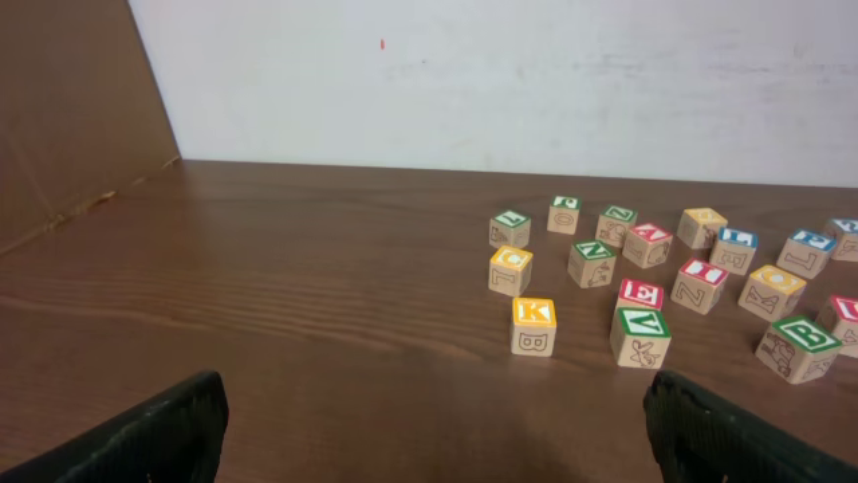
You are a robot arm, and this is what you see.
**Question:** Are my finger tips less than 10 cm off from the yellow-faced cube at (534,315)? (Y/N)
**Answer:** N

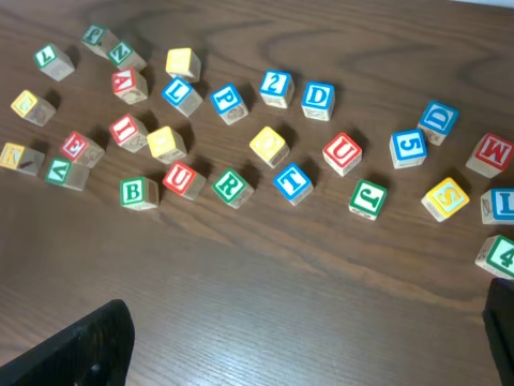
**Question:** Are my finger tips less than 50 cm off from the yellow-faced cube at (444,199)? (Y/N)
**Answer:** Y

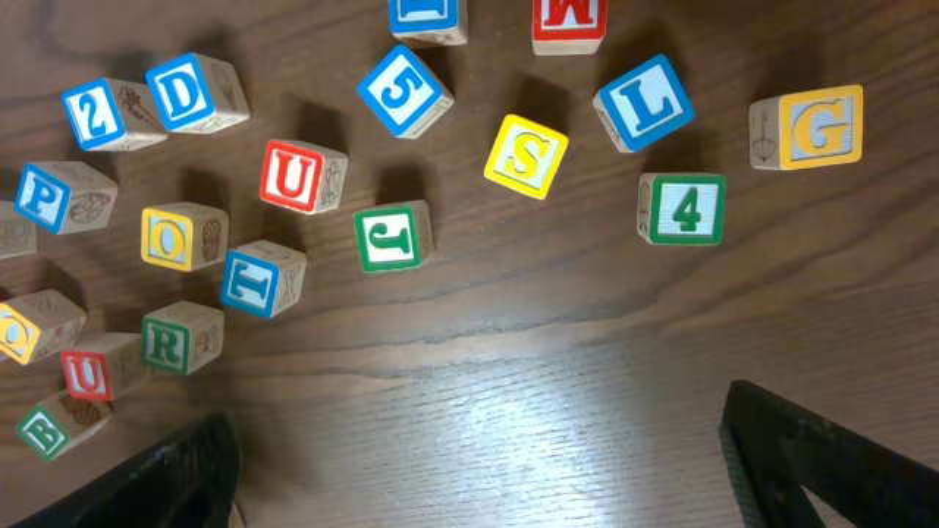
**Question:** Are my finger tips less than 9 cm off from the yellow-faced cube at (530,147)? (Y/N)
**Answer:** N

